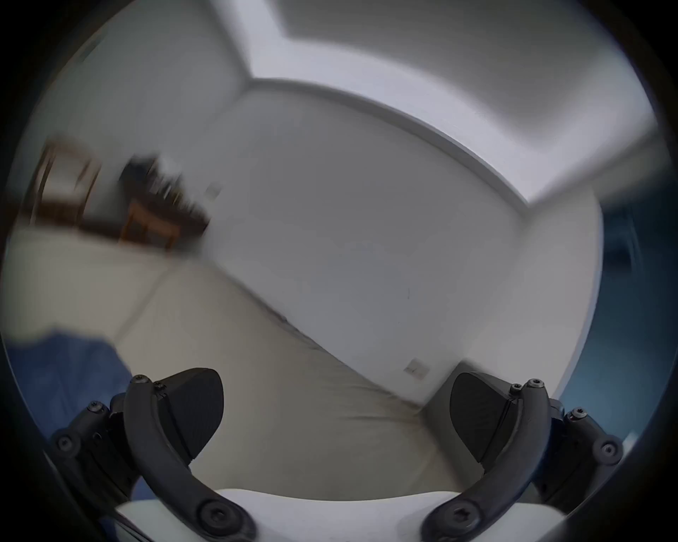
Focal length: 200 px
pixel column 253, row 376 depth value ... 0.6 m.
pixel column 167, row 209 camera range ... 1.0 m.
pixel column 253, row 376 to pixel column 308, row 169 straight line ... 1.4 m.
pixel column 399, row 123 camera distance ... 1.4 m.
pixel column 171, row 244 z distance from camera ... 1.0 m.
